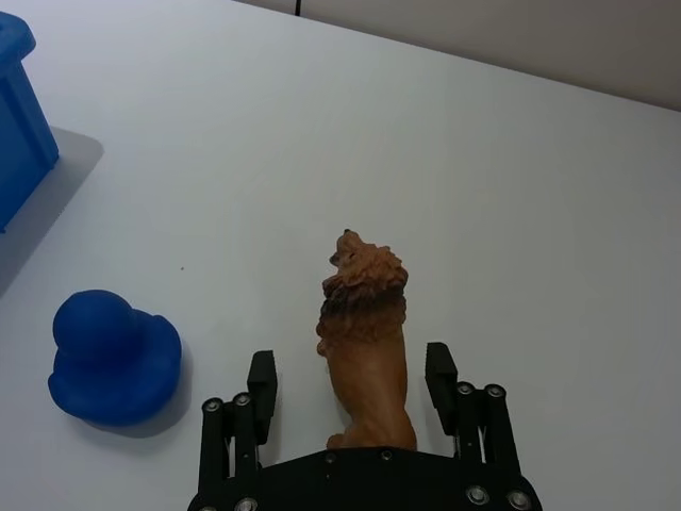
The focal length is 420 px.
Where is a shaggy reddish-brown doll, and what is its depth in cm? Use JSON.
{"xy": [360, 345], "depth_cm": 14.9}
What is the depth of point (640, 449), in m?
0.20
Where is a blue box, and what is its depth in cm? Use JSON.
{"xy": [29, 153], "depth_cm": 21.2}
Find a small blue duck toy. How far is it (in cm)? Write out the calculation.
Pixel: (114, 377)
Opposite edges: (109, 426), (121, 298)
Apparent size = √((121 - 109)² + (426 - 298)²) = 129 px
Real size ≈ 4.7 cm
Distance = focal length · real size / apparent size = 420 · 4.7 / 129 = 15.3 cm
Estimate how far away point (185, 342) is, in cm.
19.0
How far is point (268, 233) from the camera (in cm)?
23.6
